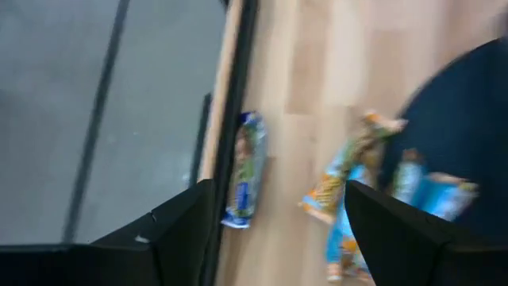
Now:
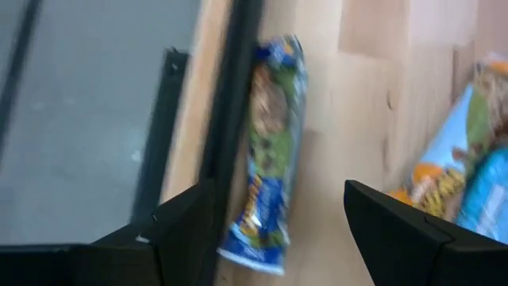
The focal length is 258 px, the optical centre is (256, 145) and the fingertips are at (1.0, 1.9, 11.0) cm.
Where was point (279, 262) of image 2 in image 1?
[248, 223]
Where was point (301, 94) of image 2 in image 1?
[262, 138]
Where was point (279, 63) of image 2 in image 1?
[248, 126]
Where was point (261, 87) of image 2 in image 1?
[240, 138]
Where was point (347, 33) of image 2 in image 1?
[290, 103]
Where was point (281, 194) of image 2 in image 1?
[247, 190]
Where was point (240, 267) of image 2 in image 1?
[232, 228]
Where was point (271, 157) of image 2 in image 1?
[243, 172]
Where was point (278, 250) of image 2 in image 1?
[247, 217]
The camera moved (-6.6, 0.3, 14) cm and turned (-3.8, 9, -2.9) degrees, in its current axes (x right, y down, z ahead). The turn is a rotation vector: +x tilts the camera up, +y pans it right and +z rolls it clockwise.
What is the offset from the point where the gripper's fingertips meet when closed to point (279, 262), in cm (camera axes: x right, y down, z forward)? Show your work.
Match in image 1: (248, 223)
Lens distortion: small
With the camera's turn undone = (248, 223) rotated by (3.8, -9, 2.9) degrees = (204, 204)
Parallax in x = 204 - 279 = -75 px
Pixels from centre = 204 - 256 = -52 px
Depth = (focal length * move right - pixels from centre * move ahead) / parallax = (258 * (-6.6) - (-52) * 14) / (-75) = (-1702.8 - (-728)) / (-75) = -974.8 / (-75) = 13.0 cm
Right of the camera = (x - centre x) * depth / focal length = (279 - 256) * 13.0 / 258 = 1.2 cm
Down from the camera = (y - centre y) * depth / focal length = (262 - 145) * 13.0 / 258 = 5.9 cm
Offset = (right, down, depth) - fingertips = (1.2, 5.9, 13.0) - (1.0, 1.9, 11.0) = (0.2, 4.0, 2.0) cm
Would closing now pinch that exact spot? no
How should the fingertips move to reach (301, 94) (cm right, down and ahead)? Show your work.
Match in image 1: (262, 138)
Lens distortion: small
With the camera's turn undone = (262, 138) rotated by (3.8, -9, 2.9) degrees = (222, 120)
Parallax in x = 222 - 301 = -79 px
Pixels from centre = 222 - 256 = -34 px
Depth = (focal length * move right - pixels from centre * move ahead) / parallax = (258 * (-6.6) - (-34) * 14) / (-79) = (-1702.8 - (-476)) / (-79) = -1226.8 / (-79) = 15.5 cm
Right of the camera = (x - centre x) * depth / focal length = (301 - 256) * 15.5 / 258 = 2.7 cm
Down from the camera = (y - centre y) * depth / focal length = (94 - 145) * 15.5 / 258 = -3.1 cm
Offset = (right, down, depth) - fingertips = (2.7, -3.1, 15.5) - (1.0, 1.9, 11.0) = (1.7, -5.0, 4.5) cm
Would closing now pinch that exact spot? no
